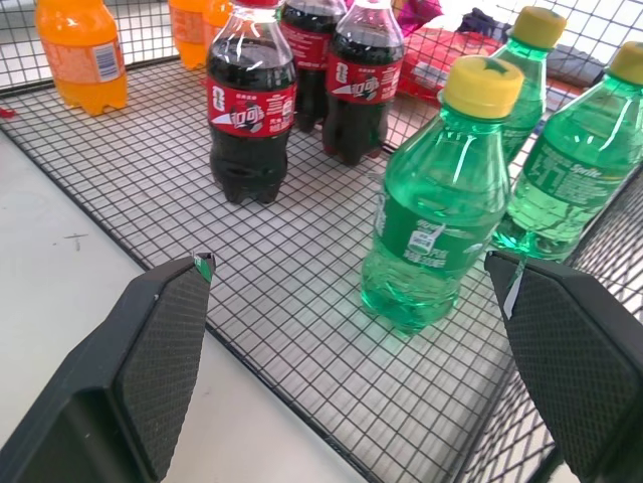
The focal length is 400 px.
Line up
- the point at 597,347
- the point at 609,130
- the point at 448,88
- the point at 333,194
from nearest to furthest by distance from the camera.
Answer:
the point at 597,347, the point at 448,88, the point at 609,130, the point at 333,194

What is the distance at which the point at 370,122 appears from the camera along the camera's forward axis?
349 millimetres

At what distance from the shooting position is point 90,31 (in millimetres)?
330

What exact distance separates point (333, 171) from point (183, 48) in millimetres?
249

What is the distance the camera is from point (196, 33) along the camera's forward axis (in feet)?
1.457

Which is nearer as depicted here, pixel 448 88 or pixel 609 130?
pixel 448 88

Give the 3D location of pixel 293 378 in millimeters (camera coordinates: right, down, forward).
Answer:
(-13, 79, 227)

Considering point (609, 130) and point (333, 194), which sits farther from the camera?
point (333, 194)

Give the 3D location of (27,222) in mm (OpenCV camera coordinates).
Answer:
(-204, -13, 275)

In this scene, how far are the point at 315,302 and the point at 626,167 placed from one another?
8.37 inches

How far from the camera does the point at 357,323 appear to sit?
26.2 cm

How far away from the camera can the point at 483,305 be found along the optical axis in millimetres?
291

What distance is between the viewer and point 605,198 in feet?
0.852

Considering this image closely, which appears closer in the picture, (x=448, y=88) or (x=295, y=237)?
(x=448, y=88)

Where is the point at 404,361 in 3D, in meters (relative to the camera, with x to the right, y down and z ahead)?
(0.055, 0.075, 0.247)

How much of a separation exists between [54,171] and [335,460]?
30.2 cm

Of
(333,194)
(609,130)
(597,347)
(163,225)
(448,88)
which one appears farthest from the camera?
(333,194)

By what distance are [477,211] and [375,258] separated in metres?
0.070

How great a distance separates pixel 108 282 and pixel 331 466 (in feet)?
0.572

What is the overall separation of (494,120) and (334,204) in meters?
0.193

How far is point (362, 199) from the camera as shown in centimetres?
35.7

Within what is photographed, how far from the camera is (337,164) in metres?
0.389

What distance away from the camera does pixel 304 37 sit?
0.334m
